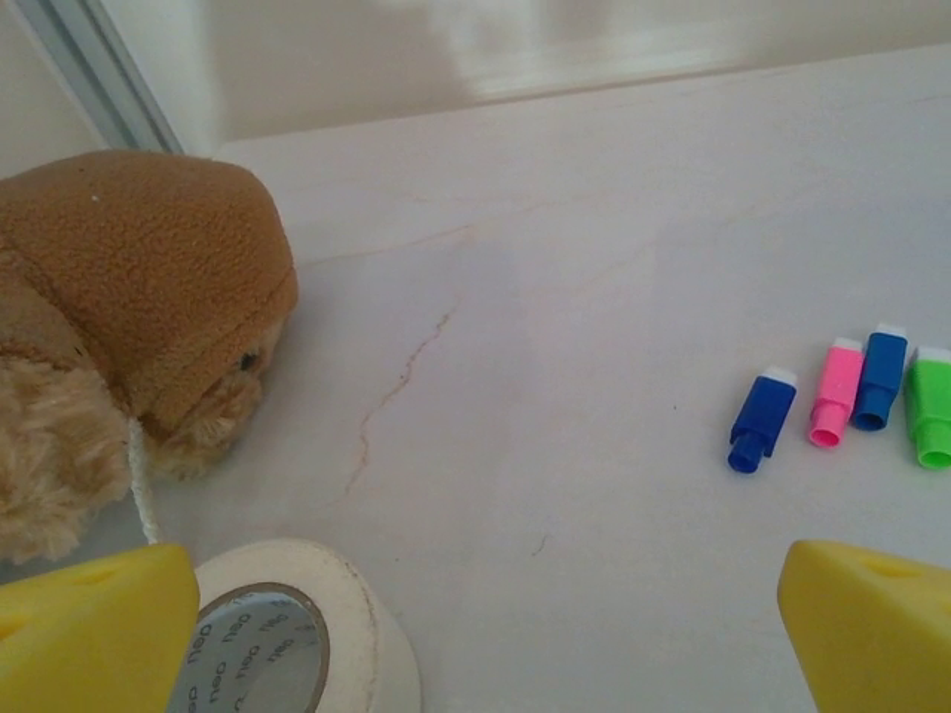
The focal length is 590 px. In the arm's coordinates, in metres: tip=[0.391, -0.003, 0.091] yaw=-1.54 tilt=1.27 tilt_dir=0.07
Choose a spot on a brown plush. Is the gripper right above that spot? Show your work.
Brown plush: pixel (134, 282)
Going straight down, the gripper lands: below the picture
Error right in the picture: about -0.112 m
Error up in the picture: about 0.105 m
Picture right, in the arm's axes = (cos(yaw), sin(yaw)) = (cos(-1.54), sin(-1.54)) = (0.031, -1.000)
Picture up, in the arm's axes = (-sin(yaw), cos(yaw)) = (1.000, 0.031)
Move = error right * picture right + error up * picture up = -0.112 * (0.031, -1.000) + 0.105 * (1.000, 0.031) = (0.102, 0.115) m
Goal = tip + move = (0.391, -0.003) + (0.102, 0.115) = (0.493, 0.112) m
Length of the move = sqrt(0.102^2 + 0.115^2) = 0.154 m
Lined up (within 0.02 m)? 0.154 >= 0.02, so no
